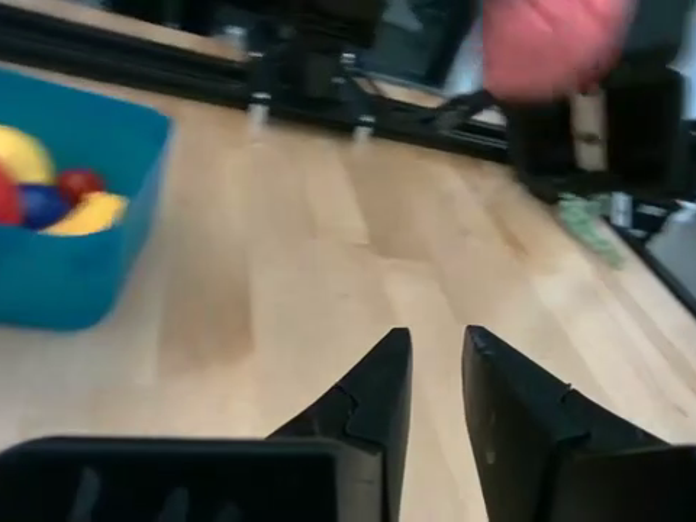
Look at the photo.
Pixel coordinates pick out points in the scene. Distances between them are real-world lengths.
How far is point column 451, row 115 to point column 142, row 141?
Answer:
33.7cm
I want to know how far point column 451, row 115 is from the camera.
Answer:
51.4cm
Checking: how far is point column 12, row 258 from my camera right now?
Answer:
19.9cm
What's the camera depth reading for point column 379, row 357?
Answer:
8.5cm
